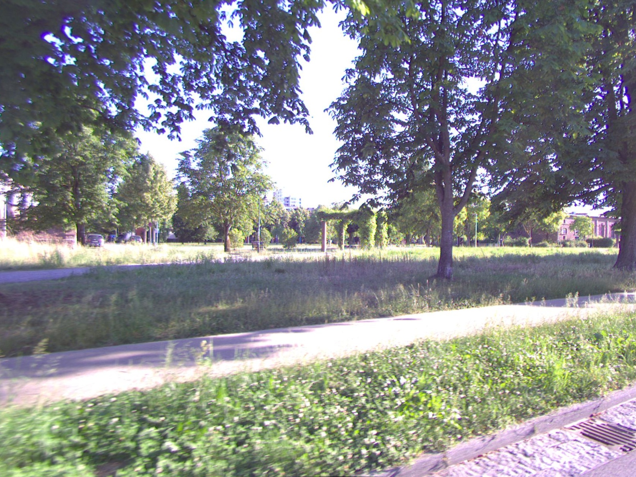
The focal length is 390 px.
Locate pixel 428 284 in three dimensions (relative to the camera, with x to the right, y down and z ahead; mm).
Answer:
(2601, 1032, 9017)

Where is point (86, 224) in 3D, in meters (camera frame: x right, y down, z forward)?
(-15.12, -0.87, 26.78)

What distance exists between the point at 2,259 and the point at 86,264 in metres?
2.47

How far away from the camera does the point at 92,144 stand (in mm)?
28151

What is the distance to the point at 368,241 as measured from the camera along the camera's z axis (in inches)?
1316

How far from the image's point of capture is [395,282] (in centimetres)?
922

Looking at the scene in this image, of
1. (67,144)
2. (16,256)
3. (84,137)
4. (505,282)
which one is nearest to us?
(505,282)

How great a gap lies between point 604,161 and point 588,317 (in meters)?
8.28

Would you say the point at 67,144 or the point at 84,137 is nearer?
the point at 84,137

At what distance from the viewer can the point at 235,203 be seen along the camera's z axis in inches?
1168

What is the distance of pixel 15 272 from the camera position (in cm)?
1059

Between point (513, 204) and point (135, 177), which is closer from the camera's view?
point (513, 204)

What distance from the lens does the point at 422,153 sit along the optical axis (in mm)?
13136

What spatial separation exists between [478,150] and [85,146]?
25134 millimetres

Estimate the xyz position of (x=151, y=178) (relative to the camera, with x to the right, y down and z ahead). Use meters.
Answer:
(-18.53, -6.41, 45.10)

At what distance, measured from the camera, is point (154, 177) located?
4507 centimetres

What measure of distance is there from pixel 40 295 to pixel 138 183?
137ft

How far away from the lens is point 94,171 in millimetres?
25875

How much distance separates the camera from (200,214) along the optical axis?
35903mm

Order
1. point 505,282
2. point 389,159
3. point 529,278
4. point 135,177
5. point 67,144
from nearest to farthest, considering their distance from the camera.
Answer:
point 505,282
point 529,278
point 389,159
point 67,144
point 135,177

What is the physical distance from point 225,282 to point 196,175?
26.6 m

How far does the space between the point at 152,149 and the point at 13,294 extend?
4414 centimetres

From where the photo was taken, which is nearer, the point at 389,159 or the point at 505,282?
the point at 505,282
